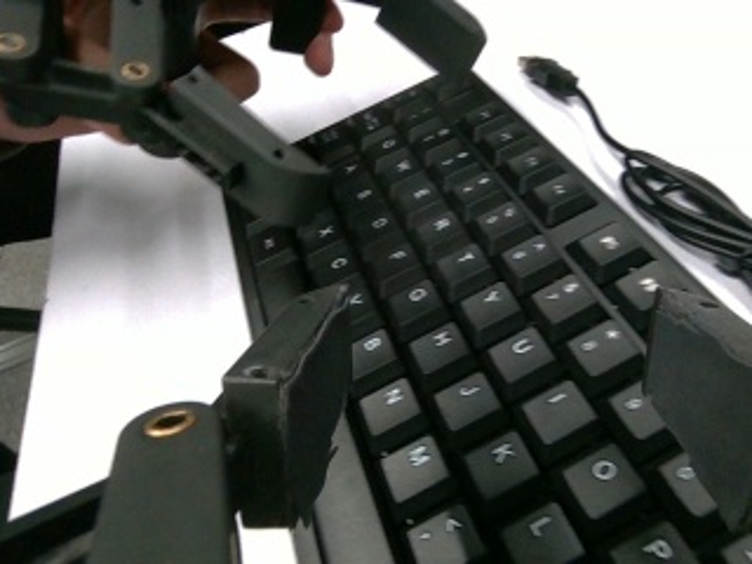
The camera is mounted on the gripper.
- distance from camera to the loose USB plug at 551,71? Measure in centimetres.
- about 24 centimetres
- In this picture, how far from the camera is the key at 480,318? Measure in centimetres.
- about 15 centimetres
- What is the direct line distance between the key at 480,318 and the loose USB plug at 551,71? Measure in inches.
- about 6 inches
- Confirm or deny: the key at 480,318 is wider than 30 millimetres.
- no
